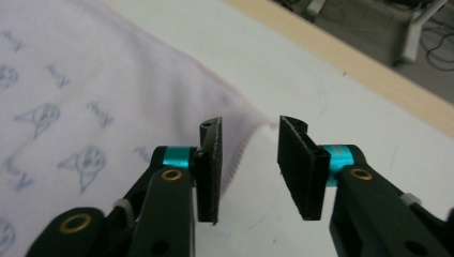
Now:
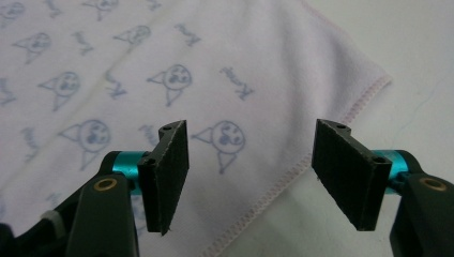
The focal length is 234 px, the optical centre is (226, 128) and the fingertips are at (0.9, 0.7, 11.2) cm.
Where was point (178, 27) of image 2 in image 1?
[90, 107]
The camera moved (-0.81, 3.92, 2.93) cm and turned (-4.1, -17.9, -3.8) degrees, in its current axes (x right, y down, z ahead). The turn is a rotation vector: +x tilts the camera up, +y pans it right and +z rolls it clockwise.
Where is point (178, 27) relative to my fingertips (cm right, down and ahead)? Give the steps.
Match in image 1: (90, 107)
Lens distortion: small
Without the rotation = (90, 107) rotated by (4.1, 17.9, 3.8) degrees = (176, 88)
Parallax in y = 88 − 27 = 61 px
Pixels from centre = 88 − 128 = -40 px
Depth = (focal length × move down − pixels from centre × move ahead) / parallax = (234 × 3.92 − (-40) × 2.93) / 61 = (917.28 − (-117.2)) / 61 = 1034.48 / 61 = 17.0 cm
Right of the camera = (x − centre x) × depth / focal length = (178 − 226) × 17.0 / 234 = -3.5 cm
Down from the camera = (y − centre y) × depth / focal length = (27 − 128) × 17.0 / 234 = -7.3 cm
Offset = (right, down, depth) − fingertips = (-3.5, -7.3, 17.0) − (0.9, 0.7, 11.2) = (-4.4, -8.0, 5.8) cm
Would closing now pinch that exact spot? no
